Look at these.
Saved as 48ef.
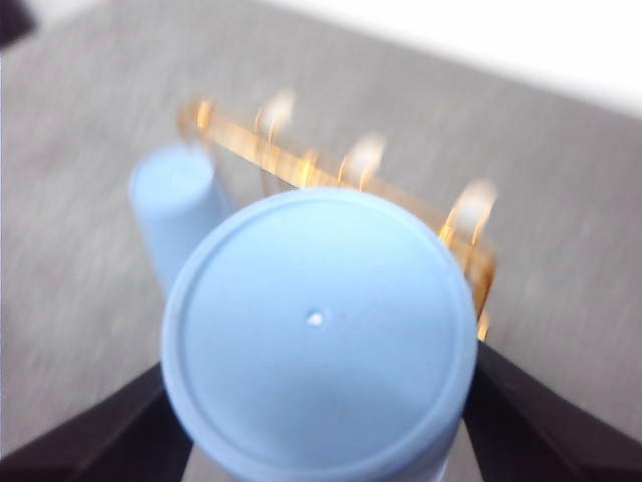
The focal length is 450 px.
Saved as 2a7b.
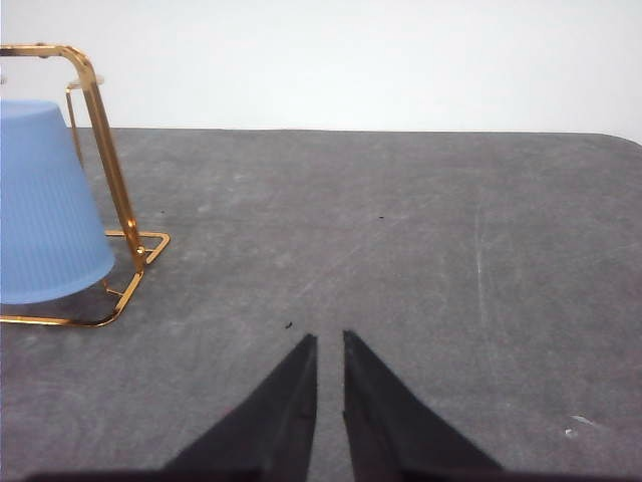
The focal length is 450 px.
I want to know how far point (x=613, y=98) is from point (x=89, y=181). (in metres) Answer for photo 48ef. roughly 0.612 m
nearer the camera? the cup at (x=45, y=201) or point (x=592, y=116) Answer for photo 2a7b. the cup at (x=45, y=201)
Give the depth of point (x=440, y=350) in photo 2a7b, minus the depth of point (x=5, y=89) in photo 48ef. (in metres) -0.367 m
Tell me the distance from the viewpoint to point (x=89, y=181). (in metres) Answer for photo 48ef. roughly 0.529 m
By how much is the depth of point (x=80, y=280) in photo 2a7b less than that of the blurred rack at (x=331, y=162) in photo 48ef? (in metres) 0.231 m
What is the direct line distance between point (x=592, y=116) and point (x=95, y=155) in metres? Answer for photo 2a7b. roughly 0.701 m
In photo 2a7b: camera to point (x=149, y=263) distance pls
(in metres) roughly 0.382 m
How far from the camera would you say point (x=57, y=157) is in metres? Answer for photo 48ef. roughly 0.562 m
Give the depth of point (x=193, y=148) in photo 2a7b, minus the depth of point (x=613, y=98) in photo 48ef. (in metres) 0.107 m
